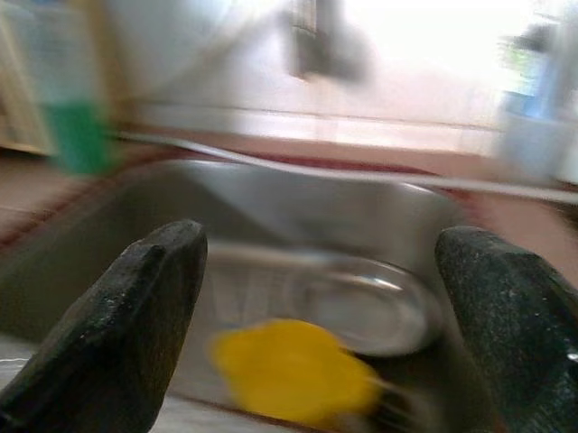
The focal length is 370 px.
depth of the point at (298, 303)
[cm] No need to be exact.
46 cm

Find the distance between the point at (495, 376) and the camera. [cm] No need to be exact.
7 cm

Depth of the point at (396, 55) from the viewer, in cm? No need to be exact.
46 cm

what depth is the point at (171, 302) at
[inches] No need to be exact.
3 in

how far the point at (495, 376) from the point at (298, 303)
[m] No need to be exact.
0.40 m

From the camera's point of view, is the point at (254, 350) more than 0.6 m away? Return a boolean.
False

